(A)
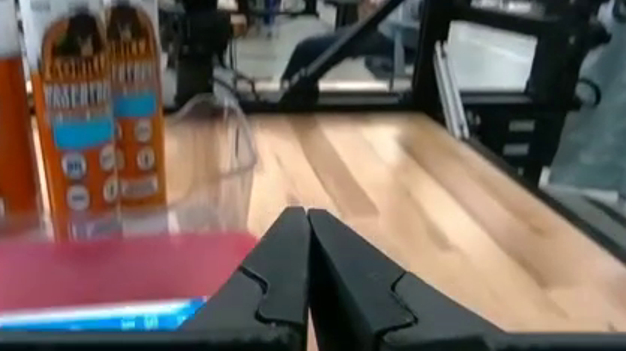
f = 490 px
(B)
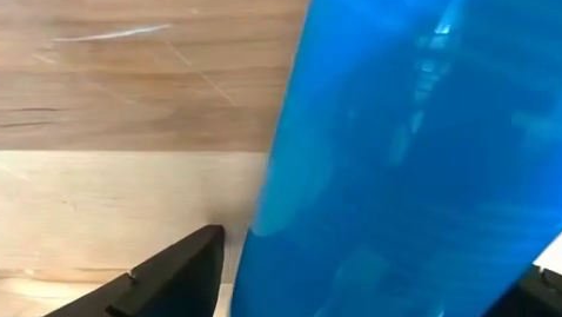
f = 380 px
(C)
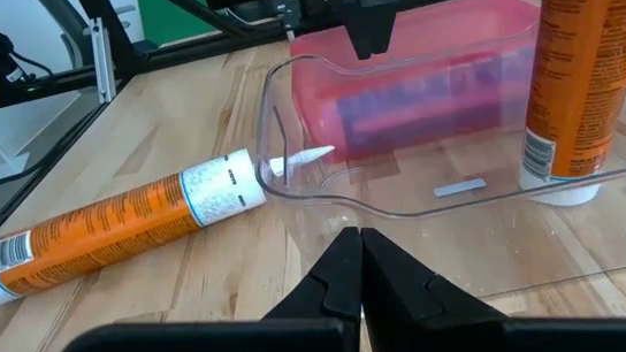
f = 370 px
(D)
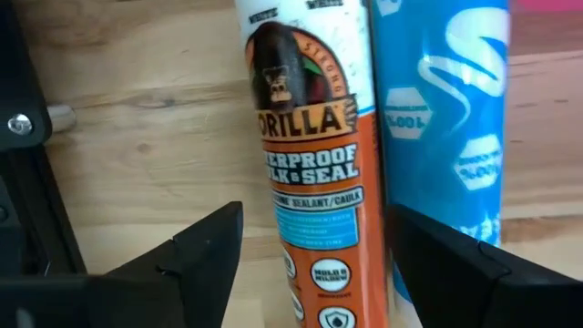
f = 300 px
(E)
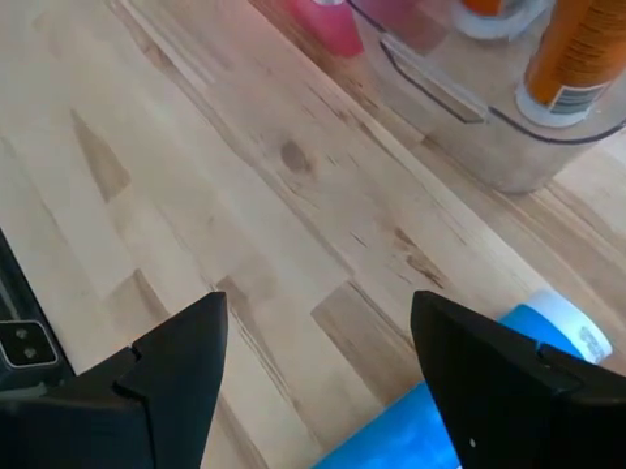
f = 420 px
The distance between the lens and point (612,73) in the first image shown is 2565 mm.
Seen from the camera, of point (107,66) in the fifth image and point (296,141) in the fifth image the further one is point (107,66) in the fifth image.
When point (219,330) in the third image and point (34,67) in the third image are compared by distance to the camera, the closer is point (219,330) in the third image.
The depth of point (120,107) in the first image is 359 mm.
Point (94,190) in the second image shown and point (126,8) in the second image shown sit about 43 mm from each other.
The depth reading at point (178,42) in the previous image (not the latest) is 144 mm.
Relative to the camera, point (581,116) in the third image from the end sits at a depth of 198 mm.
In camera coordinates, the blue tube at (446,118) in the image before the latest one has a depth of 114 mm.
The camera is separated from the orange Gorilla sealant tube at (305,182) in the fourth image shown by 118 mm.
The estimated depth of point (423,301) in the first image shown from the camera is 68 mm.
